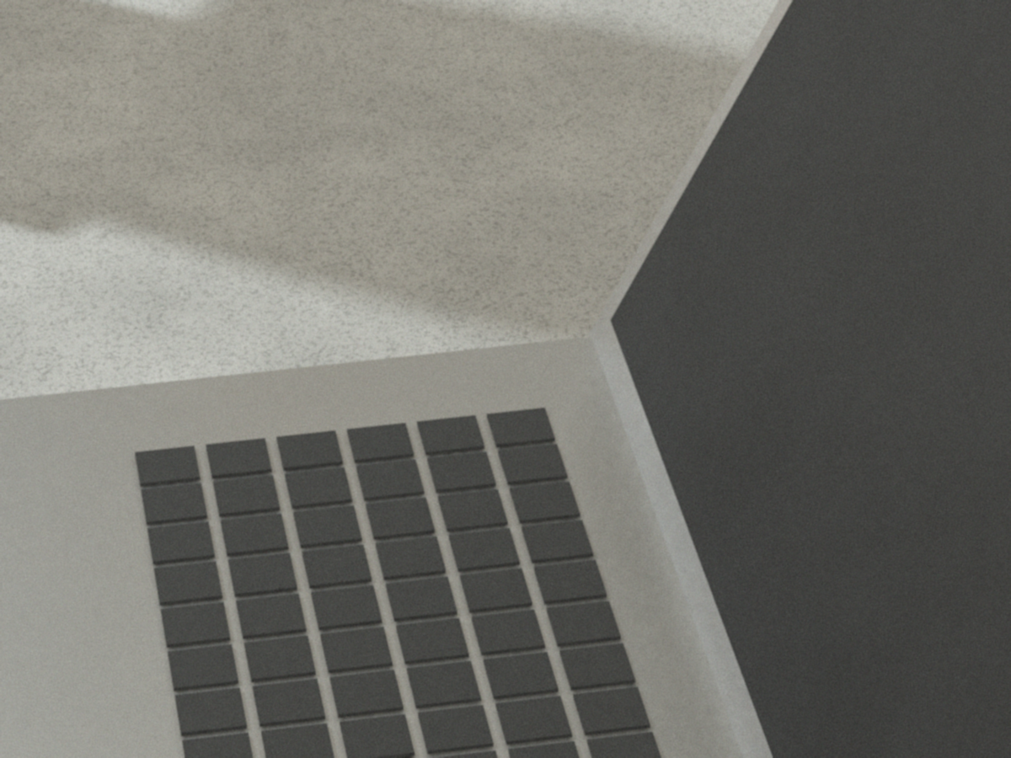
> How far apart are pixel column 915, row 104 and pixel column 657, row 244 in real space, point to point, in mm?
135
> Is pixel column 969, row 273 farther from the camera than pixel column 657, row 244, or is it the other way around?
pixel column 657, row 244
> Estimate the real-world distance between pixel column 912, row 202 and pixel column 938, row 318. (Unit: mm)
43
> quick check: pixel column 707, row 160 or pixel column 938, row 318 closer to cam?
pixel column 938, row 318
